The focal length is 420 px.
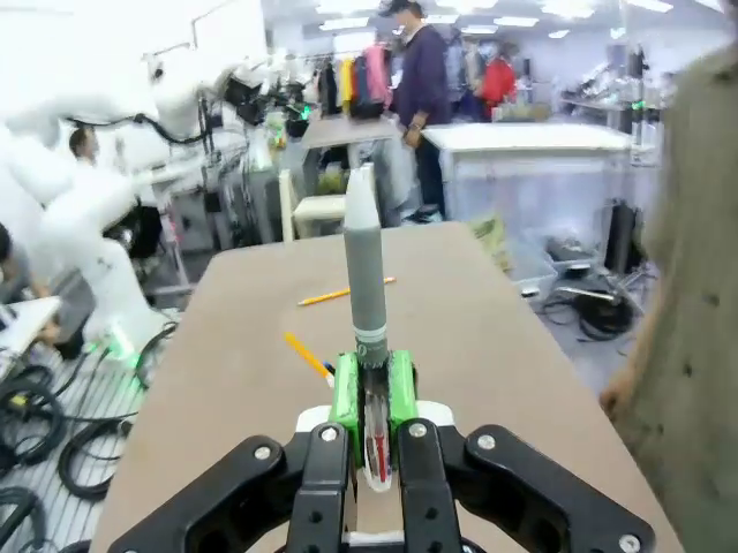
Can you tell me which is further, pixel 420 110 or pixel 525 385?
pixel 420 110

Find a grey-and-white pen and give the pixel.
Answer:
(367, 277)

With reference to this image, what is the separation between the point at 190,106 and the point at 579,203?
372.5cm

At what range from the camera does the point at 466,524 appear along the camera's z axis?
1.114 feet

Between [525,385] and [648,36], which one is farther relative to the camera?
[648,36]

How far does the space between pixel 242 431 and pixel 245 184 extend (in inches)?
87.69

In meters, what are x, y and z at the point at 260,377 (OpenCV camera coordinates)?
(-0.152, 0.128, 0.555)

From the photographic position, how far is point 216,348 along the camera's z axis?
2.047 feet

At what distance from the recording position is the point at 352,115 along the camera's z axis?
110.16 inches

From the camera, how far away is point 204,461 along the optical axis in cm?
42.9

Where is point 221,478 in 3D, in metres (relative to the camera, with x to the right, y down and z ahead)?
(-0.034, 0.044, 0.084)

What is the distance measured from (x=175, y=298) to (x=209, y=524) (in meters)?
2.750

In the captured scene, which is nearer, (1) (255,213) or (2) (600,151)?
(2) (600,151)

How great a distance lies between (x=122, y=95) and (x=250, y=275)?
54.7 centimetres

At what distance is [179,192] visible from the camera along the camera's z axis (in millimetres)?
2836

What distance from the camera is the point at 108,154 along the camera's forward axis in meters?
2.605

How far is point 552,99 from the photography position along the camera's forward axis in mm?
4580

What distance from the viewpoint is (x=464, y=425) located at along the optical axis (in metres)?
0.449
